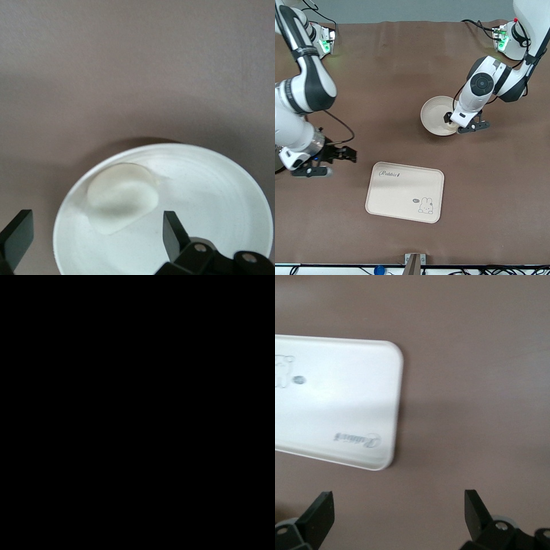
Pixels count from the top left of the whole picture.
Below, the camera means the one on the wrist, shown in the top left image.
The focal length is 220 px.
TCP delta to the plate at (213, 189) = 10.6 cm to the right, then 1.2 cm up, then 4.4 cm forward
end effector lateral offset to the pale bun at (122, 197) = 2.0 cm to the right
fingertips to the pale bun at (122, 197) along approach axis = 3.4 cm
